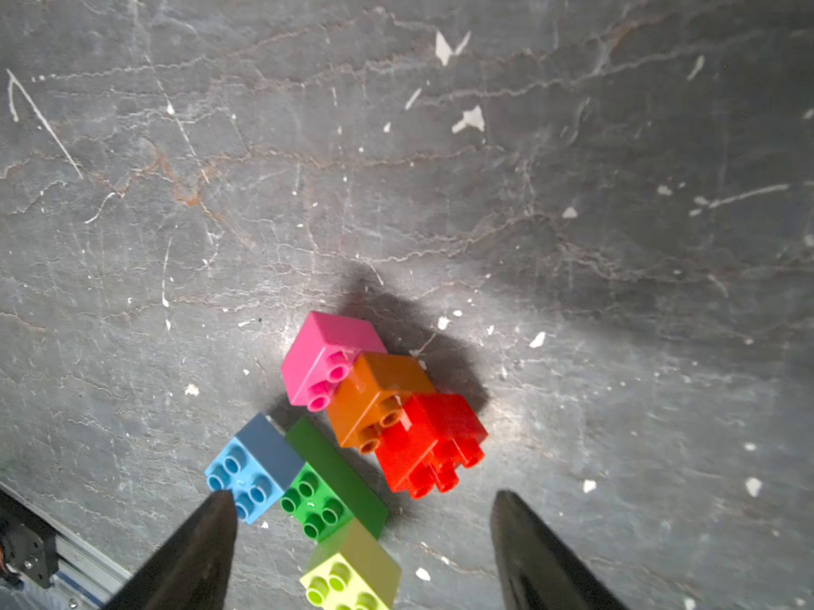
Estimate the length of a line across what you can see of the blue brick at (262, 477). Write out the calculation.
True span: about 3.2 cm
Edges: (229, 443), (280, 497)
Span in the image = sqrt((280 - 229)^2 + (497 - 443)^2) = 74 px
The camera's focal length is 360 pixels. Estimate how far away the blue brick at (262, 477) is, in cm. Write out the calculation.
Distance from the camera = focal length * true span / span in the image = 360 * 3.2 / 74 = 15.6 cm
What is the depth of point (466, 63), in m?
0.125
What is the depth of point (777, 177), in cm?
10.6
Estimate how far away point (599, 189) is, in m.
0.121
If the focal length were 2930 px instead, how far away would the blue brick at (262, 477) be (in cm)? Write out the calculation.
Distance from the camera = focal length * true span / span in the image = 2930 * 3.2 / 74 = 126.7 cm
